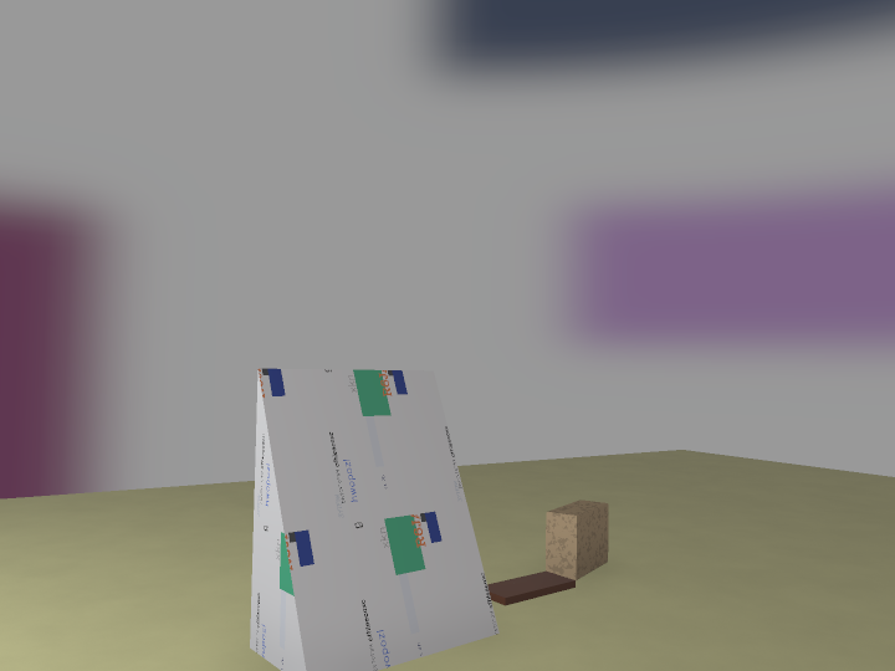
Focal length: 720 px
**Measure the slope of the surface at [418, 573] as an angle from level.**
66°

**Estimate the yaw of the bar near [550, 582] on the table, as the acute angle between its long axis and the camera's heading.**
52°

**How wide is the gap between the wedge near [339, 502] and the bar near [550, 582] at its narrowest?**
4 cm

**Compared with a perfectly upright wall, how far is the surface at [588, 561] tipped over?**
0°

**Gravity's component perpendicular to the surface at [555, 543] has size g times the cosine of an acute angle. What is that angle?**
90°

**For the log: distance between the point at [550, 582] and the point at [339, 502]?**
21 cm

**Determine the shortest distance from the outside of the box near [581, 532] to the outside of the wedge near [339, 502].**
12 cm

